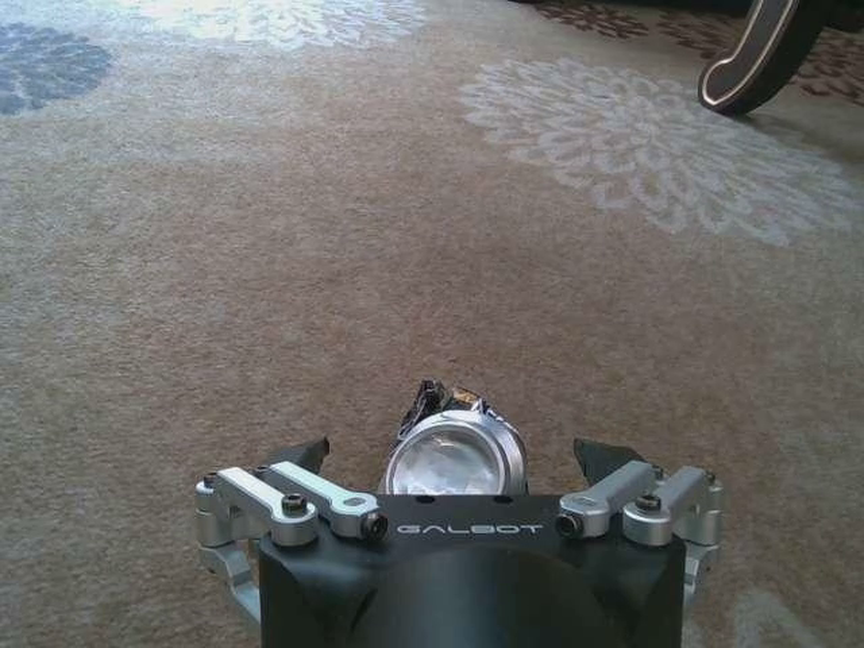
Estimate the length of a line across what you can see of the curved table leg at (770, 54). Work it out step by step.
Real size ≈ 7.6 cm
Edges: (743, 35), (796, 72)
Size in the image = sqrt((796 - 743)^2 + (72 - 35)^2) = 65 px
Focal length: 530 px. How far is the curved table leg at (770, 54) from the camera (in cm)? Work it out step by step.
Depth = focal length * real size / size in the image = 530 * 7.6 / 65 = 62.0 cm
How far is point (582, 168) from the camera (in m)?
0.510
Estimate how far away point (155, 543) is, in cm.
21.1
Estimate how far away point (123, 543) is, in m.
0.209
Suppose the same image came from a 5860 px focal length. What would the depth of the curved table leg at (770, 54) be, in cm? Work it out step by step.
Depth = focal length * real size / size in the image = 5860 * 7.6 / 65 = 685.2 cm
